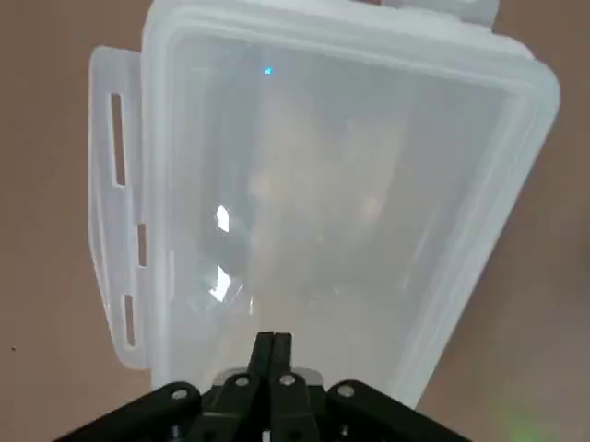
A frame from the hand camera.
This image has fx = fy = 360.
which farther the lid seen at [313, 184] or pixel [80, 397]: Pixel [80, 397].
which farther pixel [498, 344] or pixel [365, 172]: Pixel [498, 344].
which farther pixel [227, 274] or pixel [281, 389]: Pixel [227, 274].
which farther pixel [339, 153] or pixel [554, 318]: Pixel [554, 318].
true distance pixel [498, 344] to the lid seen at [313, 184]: 26 cm.
